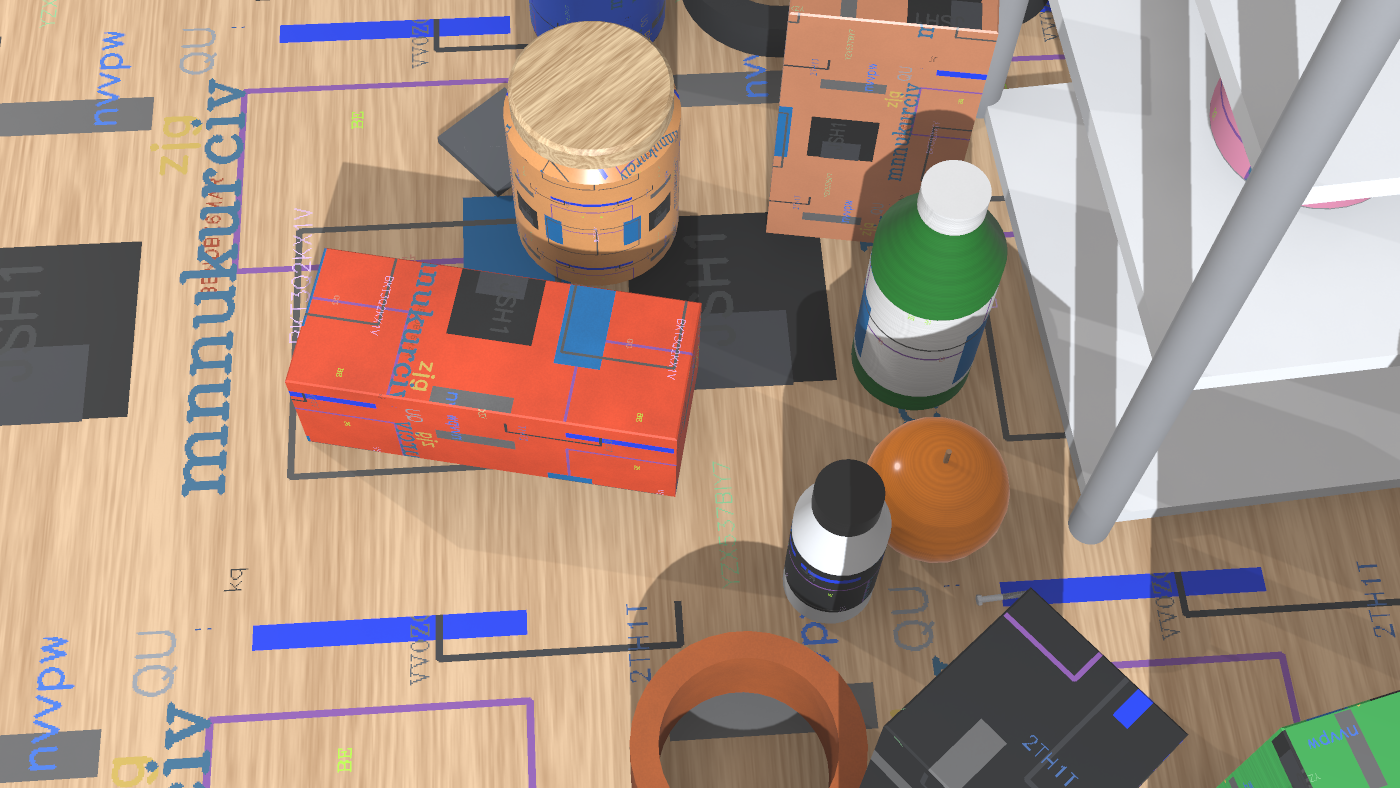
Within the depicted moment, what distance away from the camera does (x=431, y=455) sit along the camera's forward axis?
0.85 meters

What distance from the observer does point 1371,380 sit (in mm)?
880

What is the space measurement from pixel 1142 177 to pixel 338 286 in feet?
1.20

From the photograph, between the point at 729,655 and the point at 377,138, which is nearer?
the point at 729,655

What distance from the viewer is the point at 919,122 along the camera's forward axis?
82.7cm

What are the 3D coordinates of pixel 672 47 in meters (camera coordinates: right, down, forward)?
(-0.015, -0.189, 0.977)

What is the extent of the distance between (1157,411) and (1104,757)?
18.5cm

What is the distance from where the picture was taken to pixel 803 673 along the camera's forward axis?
766 millimetres

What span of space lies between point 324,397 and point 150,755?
176 millimetres

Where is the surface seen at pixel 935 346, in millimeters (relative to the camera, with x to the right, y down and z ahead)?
(108, -22, 821)

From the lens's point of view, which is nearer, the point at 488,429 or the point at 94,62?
the point at 488,429

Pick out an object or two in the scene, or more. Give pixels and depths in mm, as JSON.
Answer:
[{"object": "jar", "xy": [594, 152], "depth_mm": 804}, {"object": "box", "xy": [872, 107], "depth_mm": 820}]

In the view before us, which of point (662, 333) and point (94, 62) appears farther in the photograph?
point (94, 62)

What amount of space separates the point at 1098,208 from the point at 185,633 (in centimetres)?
49.7

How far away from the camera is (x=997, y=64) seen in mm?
919

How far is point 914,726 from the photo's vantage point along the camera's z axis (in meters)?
0.59

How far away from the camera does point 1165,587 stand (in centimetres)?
84.0

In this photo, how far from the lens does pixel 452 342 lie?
818 mm
